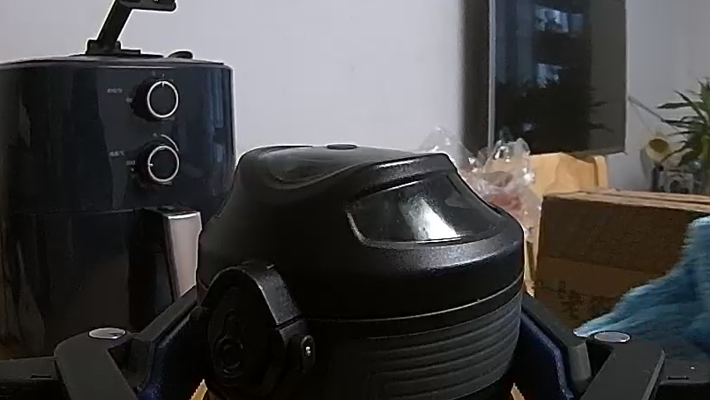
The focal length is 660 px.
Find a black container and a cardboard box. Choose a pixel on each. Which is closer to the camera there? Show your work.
Black container: pixel (362, 308), depth ~ 9.9 cm
Cardboard box: pixel (627, 255), depth ~ 54.2 cm
Comparison: 9.9 < 54.2
Answer: black container
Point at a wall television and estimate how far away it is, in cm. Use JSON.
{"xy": [556, 61], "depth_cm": 186.8}
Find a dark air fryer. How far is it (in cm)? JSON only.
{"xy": [102, 202], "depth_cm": 53.5}
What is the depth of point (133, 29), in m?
1.009
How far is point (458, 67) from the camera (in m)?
1.649
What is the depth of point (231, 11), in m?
1.145
